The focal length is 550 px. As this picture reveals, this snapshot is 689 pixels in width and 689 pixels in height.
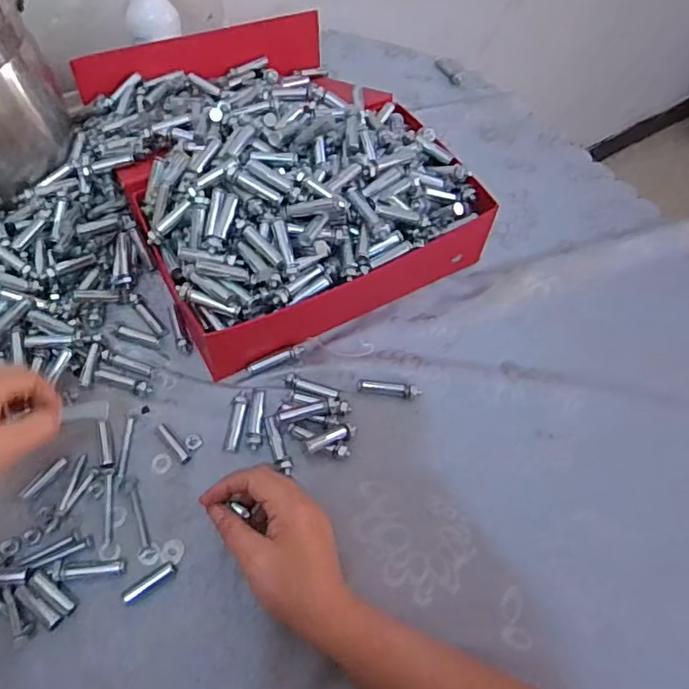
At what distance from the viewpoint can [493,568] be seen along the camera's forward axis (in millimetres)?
427

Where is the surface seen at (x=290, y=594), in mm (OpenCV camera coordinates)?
(-35, 161, 354)

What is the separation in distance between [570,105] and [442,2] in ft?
3.456

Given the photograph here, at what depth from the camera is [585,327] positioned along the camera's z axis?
0.536 m

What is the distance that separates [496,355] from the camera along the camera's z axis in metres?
0.524

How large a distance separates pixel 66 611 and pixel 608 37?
1.981 metres

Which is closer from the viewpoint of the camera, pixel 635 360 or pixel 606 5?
pixel 635 360

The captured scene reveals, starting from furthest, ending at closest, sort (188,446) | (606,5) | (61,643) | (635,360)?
(606,5)
(635,360)
(188,446)
(61,643)

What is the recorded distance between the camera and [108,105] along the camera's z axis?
59.5cm

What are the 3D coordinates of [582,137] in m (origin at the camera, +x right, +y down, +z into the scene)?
(0.740, -0.648, 1.767)

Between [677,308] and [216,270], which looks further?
[677,308]

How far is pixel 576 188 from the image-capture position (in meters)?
0.661

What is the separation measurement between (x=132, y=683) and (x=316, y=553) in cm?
15.6

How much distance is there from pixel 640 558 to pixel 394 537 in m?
0.190

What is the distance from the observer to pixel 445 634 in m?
0.401

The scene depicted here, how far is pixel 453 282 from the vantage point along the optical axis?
0.564 metres

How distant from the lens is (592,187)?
666mm

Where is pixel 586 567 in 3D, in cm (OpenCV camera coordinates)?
(18.5, 17.2, 43.7)

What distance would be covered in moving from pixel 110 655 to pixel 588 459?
15.74 inches

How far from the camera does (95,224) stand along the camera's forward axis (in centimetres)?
53.3

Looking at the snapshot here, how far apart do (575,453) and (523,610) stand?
0.137m

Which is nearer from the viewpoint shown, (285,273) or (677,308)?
(285,273)

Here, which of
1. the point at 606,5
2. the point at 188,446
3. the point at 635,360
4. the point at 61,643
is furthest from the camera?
the point at 606,5
